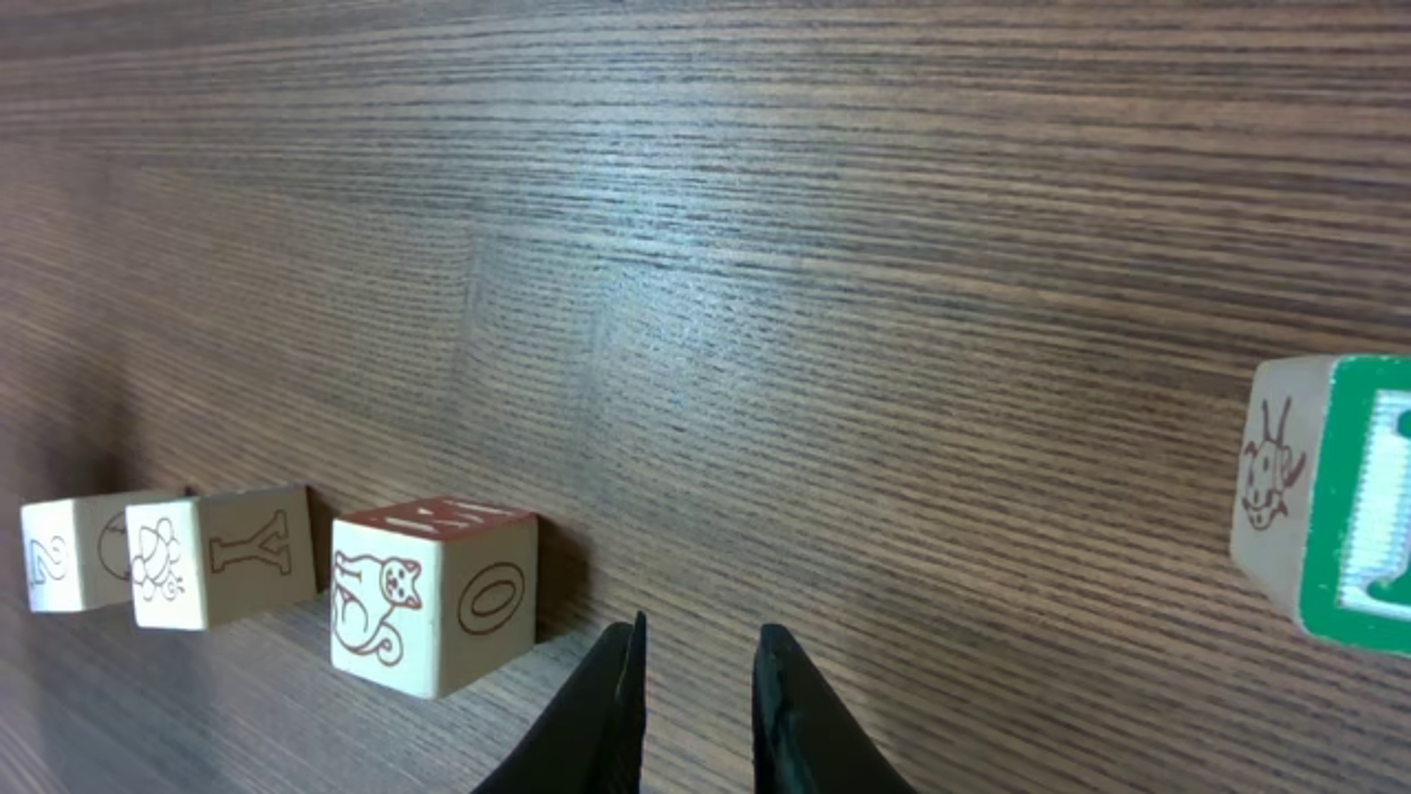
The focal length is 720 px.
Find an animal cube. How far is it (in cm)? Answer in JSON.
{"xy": [433, 554], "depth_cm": 13.0}
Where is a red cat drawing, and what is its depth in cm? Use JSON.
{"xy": [375, 583], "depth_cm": 13.6}
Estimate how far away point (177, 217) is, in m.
0.215
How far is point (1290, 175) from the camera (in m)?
0.098
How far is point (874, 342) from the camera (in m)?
0.124
